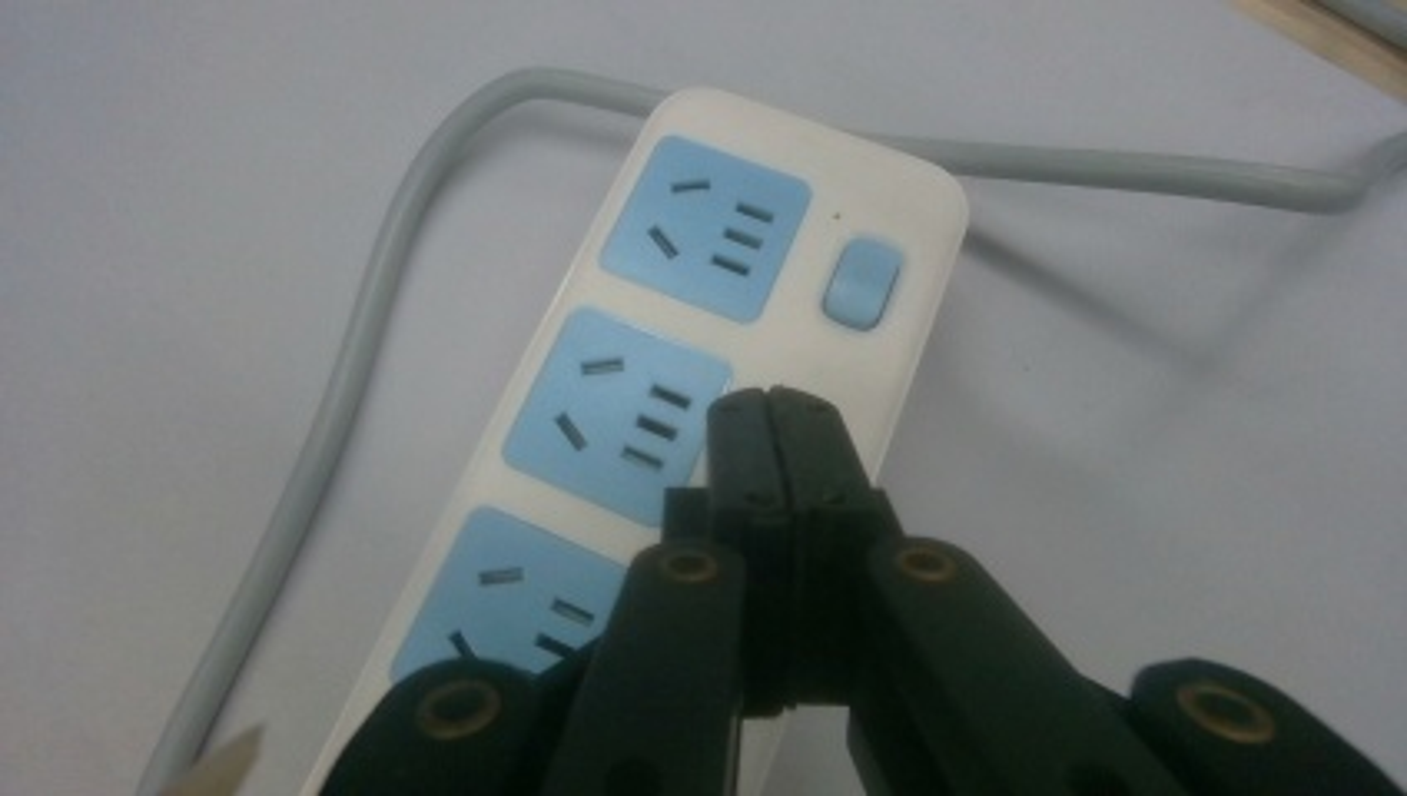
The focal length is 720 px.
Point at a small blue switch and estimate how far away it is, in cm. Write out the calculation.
Position in the image: (871, 260)
Edges: (833, 272), (889, 293)
Size in the image = √((889 - 833)² + (293 - 272)²) = 60 px
True size ≈ 1.2 cm
Distance = focal length · true size / size in the image = 720 · 1.2 / 60 = 14.4 cm
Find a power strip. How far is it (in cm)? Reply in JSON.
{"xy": [758, 273], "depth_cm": 14.3}
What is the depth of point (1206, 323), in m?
0.170
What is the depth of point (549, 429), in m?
0.135
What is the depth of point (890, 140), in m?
0.169
